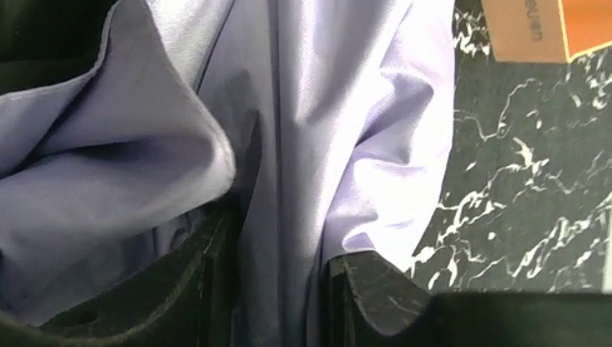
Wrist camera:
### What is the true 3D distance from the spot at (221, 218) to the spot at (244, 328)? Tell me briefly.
~24 mm

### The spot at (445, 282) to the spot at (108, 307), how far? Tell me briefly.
Looks like 264 mm.

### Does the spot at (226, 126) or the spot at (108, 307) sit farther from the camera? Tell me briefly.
It's the spot at (226, 126).

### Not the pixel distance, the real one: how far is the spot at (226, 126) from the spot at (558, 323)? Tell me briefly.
~93 mm

